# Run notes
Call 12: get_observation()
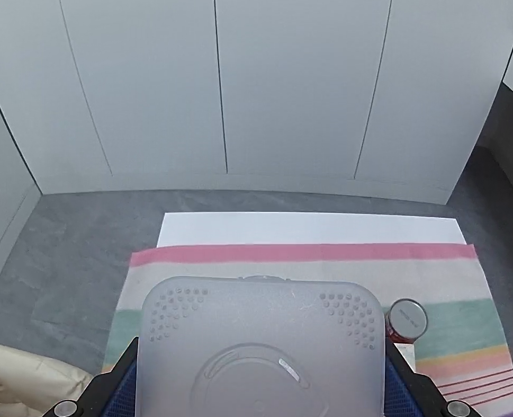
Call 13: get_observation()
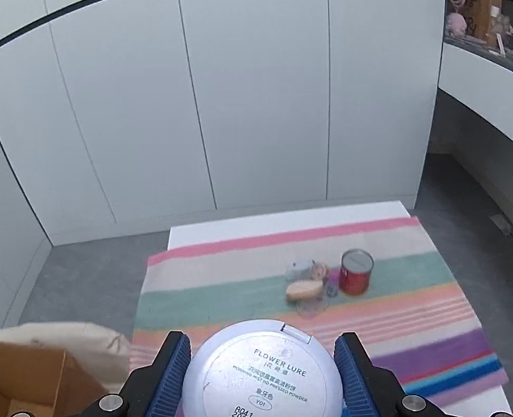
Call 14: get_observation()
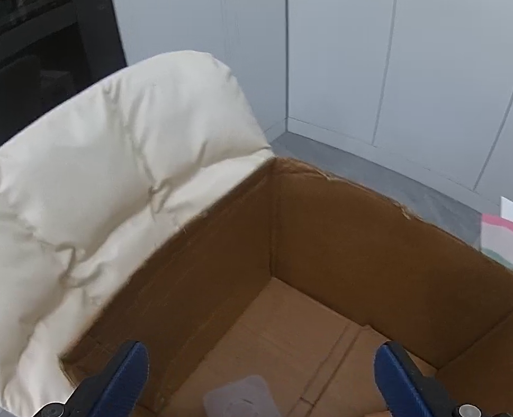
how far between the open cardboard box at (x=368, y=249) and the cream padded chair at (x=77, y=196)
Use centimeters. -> 32.2
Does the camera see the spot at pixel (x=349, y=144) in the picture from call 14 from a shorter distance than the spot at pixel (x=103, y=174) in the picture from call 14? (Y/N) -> N
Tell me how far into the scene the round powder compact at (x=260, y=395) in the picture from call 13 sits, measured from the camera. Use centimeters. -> 9.1
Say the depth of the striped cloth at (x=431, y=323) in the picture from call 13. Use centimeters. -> 46.2
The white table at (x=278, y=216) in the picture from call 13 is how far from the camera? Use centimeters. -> 72.1
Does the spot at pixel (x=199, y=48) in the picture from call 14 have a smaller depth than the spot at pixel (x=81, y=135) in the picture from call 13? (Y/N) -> Y
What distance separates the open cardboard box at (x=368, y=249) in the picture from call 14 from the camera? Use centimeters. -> 32.1
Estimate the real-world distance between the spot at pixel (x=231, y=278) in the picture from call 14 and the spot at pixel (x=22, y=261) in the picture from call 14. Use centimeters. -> 24.1
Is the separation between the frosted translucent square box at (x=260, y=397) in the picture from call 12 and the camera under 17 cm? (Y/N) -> Y
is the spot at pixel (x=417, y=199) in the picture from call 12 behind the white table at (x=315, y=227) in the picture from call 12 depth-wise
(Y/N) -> Y
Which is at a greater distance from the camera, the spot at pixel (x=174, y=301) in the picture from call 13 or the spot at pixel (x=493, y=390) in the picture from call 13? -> spot at pixel (x=174, y=301) in the picture from call 13
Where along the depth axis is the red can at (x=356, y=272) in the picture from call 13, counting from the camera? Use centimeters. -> 49.6
